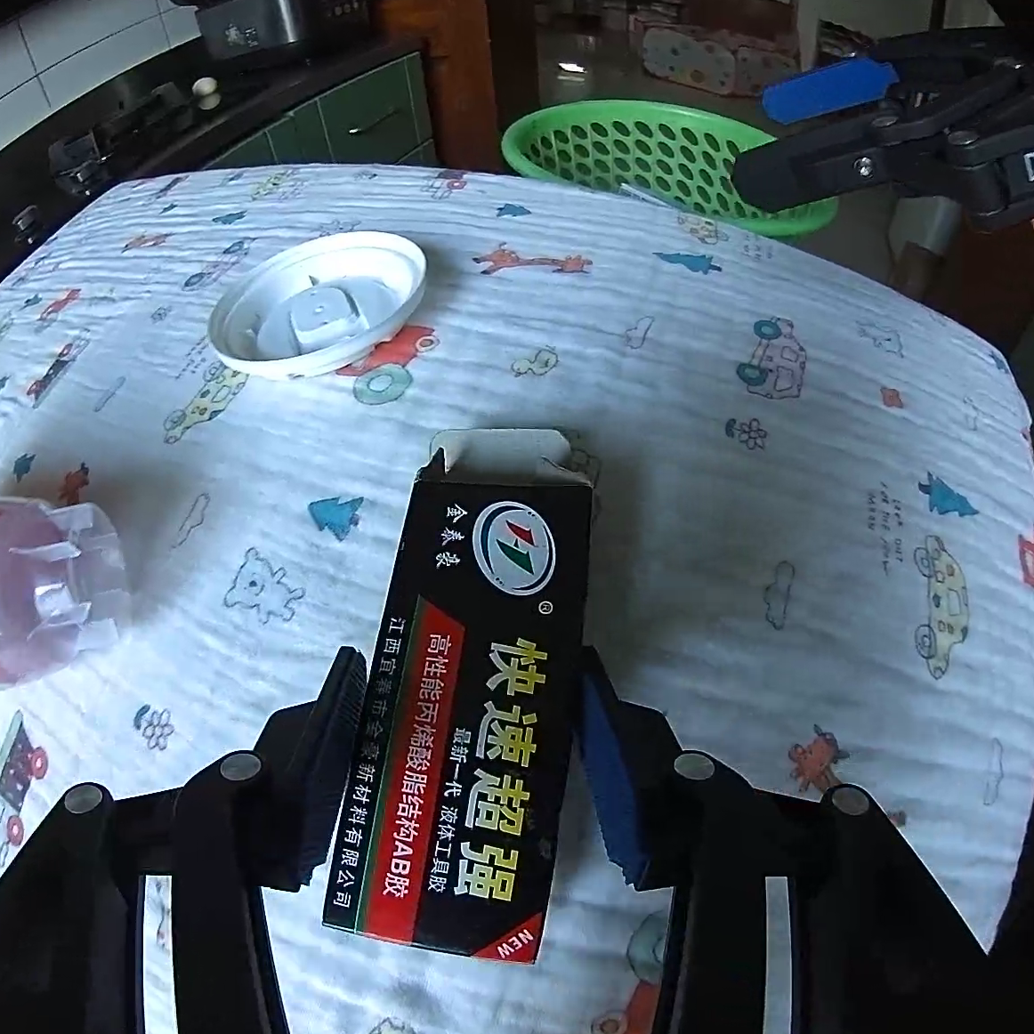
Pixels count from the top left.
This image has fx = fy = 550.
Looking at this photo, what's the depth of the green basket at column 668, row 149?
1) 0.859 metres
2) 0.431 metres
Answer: 2) 0.431 metres
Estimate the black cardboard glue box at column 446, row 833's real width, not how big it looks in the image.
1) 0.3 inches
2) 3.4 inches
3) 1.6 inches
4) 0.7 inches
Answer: 3) 1.6 inches
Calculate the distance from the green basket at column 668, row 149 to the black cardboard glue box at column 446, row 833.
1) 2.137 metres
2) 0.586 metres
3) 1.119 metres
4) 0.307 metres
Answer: 2) 0.586 metres
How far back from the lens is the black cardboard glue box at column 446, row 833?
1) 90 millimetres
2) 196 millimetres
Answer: 1) 90 millimetres
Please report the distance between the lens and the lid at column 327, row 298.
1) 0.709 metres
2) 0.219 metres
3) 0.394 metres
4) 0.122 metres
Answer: 2) 0.219 metres
